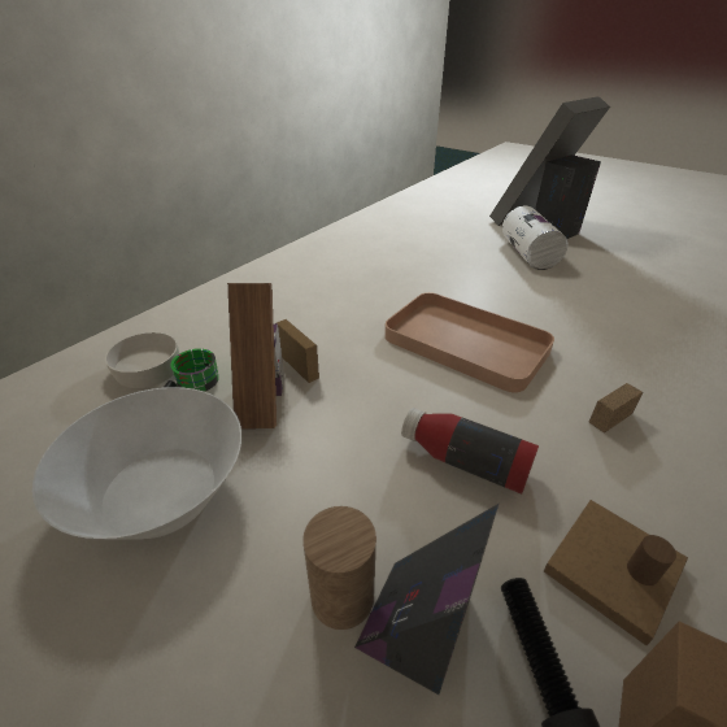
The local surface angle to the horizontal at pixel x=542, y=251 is 90°.
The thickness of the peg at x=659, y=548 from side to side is 21 mm.
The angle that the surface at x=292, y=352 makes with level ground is 90°.
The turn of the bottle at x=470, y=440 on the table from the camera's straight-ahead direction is 61°.
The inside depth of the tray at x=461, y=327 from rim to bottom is 18 mm.
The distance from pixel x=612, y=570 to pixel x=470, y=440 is 139 mm.
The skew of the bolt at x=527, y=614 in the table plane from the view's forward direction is 8°.
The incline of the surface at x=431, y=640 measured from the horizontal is 90°.
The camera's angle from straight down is 52°.
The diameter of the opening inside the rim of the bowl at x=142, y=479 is 154 mm.
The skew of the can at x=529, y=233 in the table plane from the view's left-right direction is 84°.
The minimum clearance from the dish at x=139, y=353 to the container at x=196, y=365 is 6 mm.
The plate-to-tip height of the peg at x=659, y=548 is 31 mm.
